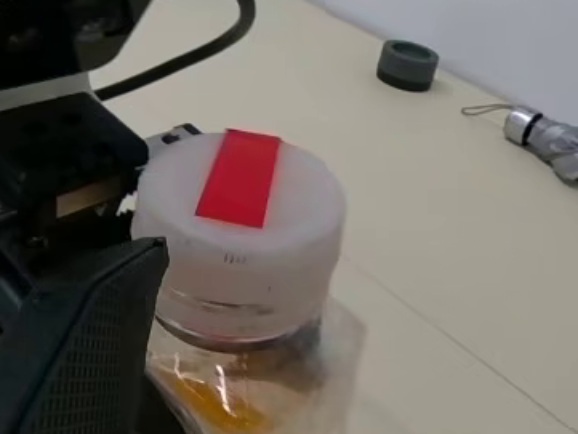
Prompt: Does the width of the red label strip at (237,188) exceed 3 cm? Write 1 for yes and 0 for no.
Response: 0

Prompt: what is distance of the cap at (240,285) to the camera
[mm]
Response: 117 mm

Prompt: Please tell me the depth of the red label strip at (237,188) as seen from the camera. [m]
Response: 0.124 m

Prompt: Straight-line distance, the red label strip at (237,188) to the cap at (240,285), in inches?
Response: 0.8 in

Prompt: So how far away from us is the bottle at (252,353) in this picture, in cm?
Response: 12.8 cm

